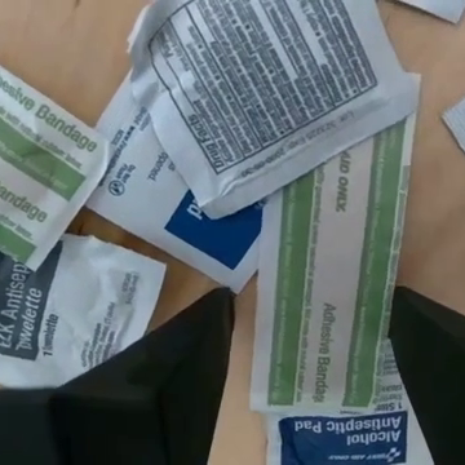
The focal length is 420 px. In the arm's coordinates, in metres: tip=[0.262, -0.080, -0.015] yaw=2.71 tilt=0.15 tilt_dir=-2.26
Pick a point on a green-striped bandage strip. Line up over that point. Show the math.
Green-striped bandage strip: pixel (336, 265)
Where the gripper would land: (313, 309)
Gap right in the picture ≈ 0.005 m
Gap up in the picture ≈ 0.012 m
Picture right, in the arm's axes = (cos(yaw), sin(yaw)) = (cos(2.71), sin(2.71)) = (-0.908, 0.418)
Picture up, in the arm's axes = (-sin(yaw), cos(yaw)) = (-0.418, -0.908)
Move = gap right × picture right + gap up × picture up = 0.005 × (-0.908, 0.418) + 0.012 × (-0.418, -0.908) = (-0.010, -0.009) m
Goal = tip + move = (0.262, -0.080) + (-0.010, -0.009) = (0.252, -0.089) m
Length of the move = √((-0.010)² + (-0.009)²) = 0.013 m
Lined up to begin with (within 0.02 m)? 0.013 < 0.02, so yes
